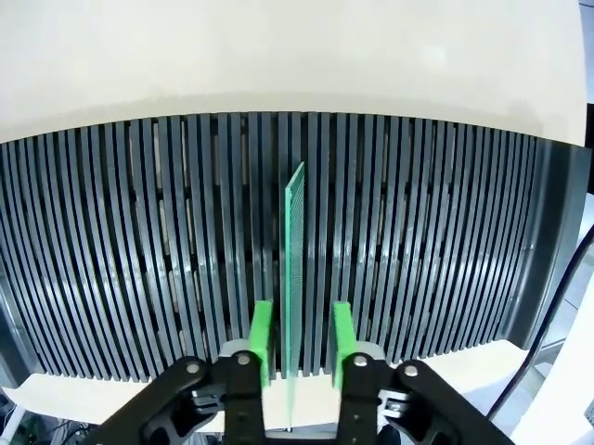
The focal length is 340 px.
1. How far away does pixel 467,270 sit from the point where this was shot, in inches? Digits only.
8.5
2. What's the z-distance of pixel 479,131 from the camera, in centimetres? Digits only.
18.4
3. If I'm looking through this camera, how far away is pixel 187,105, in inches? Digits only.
6.9
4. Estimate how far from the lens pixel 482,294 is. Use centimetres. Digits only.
22.9
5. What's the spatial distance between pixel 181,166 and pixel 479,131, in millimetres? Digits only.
182
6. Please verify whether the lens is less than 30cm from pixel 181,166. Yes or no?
yes
